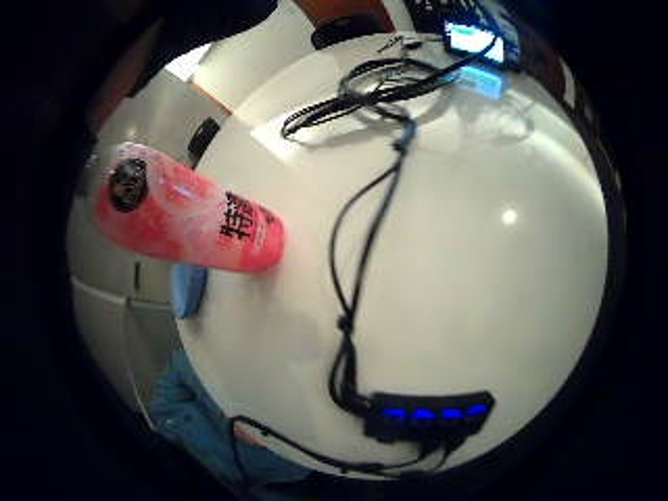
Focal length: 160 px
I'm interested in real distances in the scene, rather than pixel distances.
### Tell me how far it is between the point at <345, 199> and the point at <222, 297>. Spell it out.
Twenty-one centimetres

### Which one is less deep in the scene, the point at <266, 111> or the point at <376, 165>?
The point at <376, 165>

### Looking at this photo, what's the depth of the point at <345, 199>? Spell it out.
Thirteen centimetres

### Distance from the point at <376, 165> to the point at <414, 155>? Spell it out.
Three centimetres

